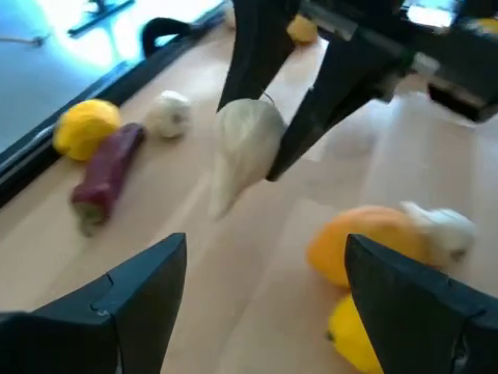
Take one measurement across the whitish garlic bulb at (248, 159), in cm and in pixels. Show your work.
True size ≈ 2.9 cm
Endpoints: (215, 157), (272, 161)
Apparent size = √((272 - 215)² + (161 - 157)²) = 57 px
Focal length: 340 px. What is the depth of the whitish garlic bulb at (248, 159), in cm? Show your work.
Depth = focal length × true size / apparent size = 340 × 2.9 / 57 = 17.3 cm
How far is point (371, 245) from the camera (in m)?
0.094
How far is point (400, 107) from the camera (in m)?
0.387
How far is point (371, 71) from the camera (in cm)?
14.6
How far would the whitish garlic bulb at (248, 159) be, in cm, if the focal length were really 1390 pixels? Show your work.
Depth = focal length × true size / apparent size = 1390 × 2.9 / 57 = 70.7 cm
